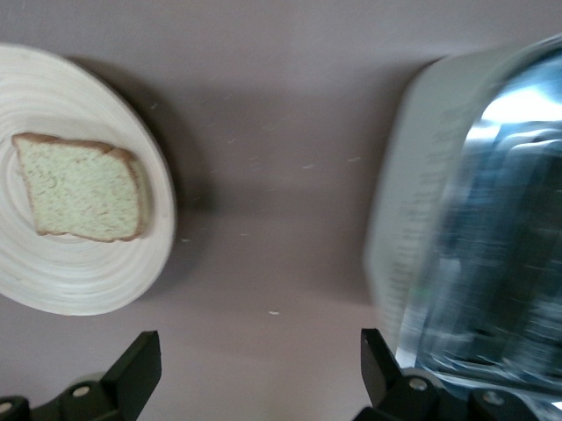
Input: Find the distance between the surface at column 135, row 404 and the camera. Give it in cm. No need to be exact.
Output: 12
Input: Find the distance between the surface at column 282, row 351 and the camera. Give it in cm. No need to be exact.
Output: 46
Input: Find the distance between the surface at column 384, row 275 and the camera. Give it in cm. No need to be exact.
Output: 27
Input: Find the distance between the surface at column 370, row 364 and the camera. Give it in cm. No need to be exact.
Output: 13
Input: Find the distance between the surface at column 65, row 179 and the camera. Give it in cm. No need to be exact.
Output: 36
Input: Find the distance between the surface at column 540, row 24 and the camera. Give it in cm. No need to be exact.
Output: 29
